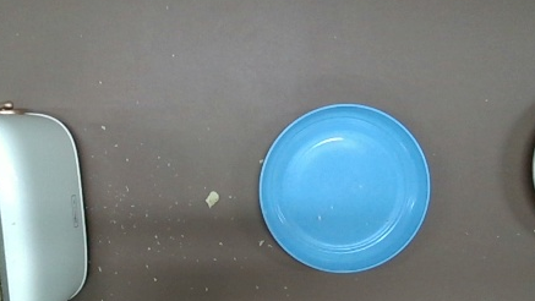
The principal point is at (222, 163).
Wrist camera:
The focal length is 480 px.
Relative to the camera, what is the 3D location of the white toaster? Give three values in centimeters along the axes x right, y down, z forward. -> (-17.4, 5.4, 45.4)
